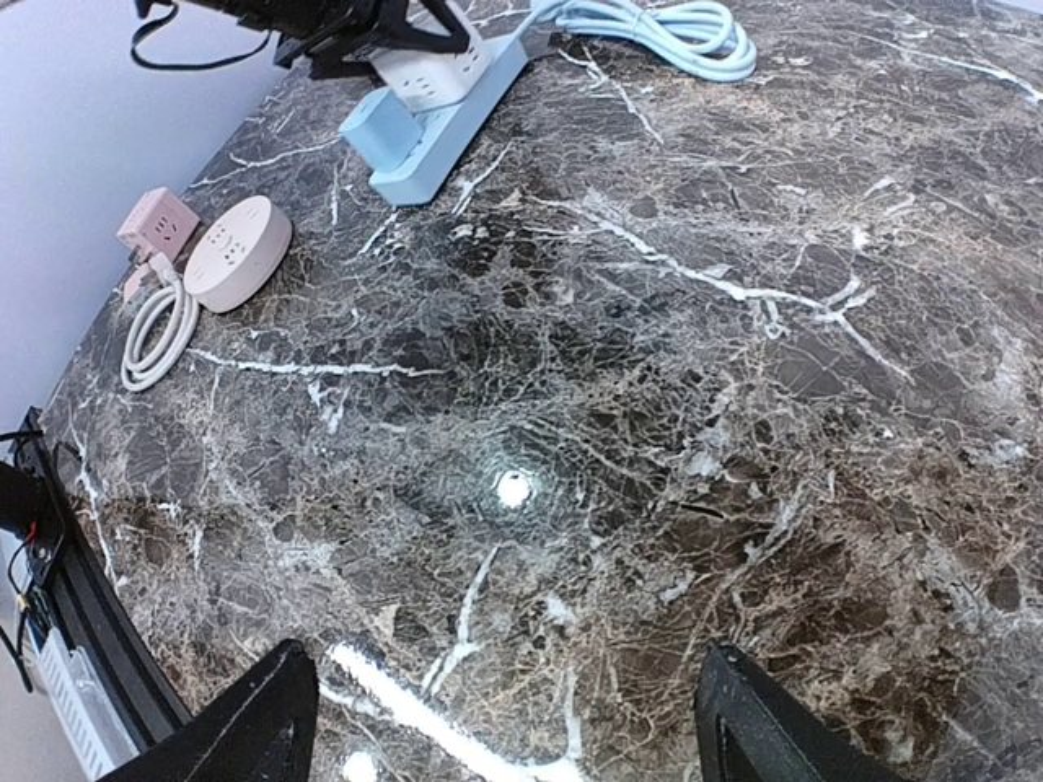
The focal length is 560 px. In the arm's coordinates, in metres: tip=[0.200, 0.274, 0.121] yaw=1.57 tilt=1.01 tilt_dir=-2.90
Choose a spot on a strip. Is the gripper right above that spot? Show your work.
Strip: at (432, 123)
Where the gripper would land: (623, 676)
Error right in the image ≈ -0.084 m
Error up in the image ≈ 0.335 m
Image right, in the arm's axes = (cos(yaw), sin(yaw)) = (cos(1.57), sin(1.57)) = (0.001, 1.000)
Image up, in the arm's axes = (-sin(yaw), cos(yaw)) = (-1.000, 0.001)
Move = error right × image right + error up × image up = -0.084 × (0.001, 1.000) + 0.335 × (-1.000, 0.001) = (-0.335, -0.084) m
New position = tip + move = (0.200, 0.274) + (-0.335, -0.084) = (-0.135, 0.190) m
Length of the move = √((-0.335)² + (-0.084)²) = 0.345 m
Lined up (within 0.02 m)? 0.345 ≥ 0.02, so no
